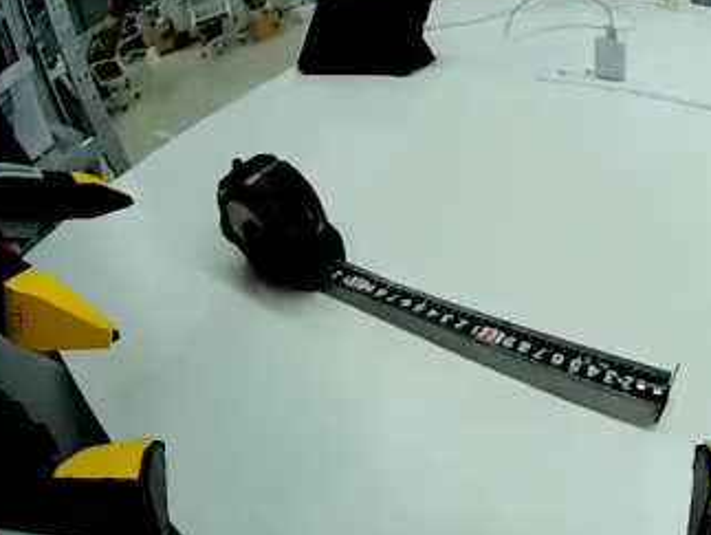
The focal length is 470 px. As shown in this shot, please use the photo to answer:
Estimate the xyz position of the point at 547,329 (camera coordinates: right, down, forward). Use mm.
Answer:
(109, 37, 251)

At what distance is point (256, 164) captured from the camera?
0.996 ft

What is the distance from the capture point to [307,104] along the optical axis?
595mm

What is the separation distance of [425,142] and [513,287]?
214 mm

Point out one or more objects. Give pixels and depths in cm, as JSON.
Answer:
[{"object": "case", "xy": [276, 221], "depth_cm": 30.0}]

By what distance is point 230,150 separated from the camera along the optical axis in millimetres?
547

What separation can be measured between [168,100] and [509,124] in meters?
3.434

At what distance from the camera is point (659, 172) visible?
1.062 ft

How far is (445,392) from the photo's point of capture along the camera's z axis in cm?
24.1

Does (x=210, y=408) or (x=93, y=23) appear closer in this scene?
(x=210, y=408)

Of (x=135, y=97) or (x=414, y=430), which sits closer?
(x=414, y=430)

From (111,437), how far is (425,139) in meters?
0.382

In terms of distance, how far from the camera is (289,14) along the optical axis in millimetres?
4084

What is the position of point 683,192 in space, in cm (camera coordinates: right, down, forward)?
(25.7, -5.4, 29.8)

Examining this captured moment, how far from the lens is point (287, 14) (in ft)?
13.388

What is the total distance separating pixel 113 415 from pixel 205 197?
0.258 meters

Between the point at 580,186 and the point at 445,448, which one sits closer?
the point at 445,448

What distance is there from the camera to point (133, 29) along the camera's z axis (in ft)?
15.128
